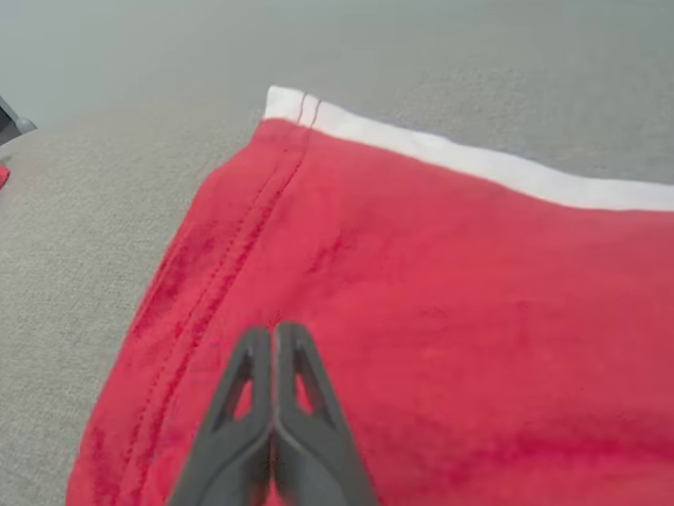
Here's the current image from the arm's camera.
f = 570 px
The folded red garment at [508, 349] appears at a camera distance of fourteen centimetres.
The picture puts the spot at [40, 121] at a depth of ninety-seven centimetres.
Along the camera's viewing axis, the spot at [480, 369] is fourteen centimetres out.
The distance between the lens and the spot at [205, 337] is fourteen centimetres.
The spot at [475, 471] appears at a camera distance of thirteen centimetres.
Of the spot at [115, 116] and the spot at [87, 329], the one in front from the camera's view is the spot at [87, 329].
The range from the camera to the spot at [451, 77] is thirty centimetres.
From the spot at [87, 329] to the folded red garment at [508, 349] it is nineteen centimetres.
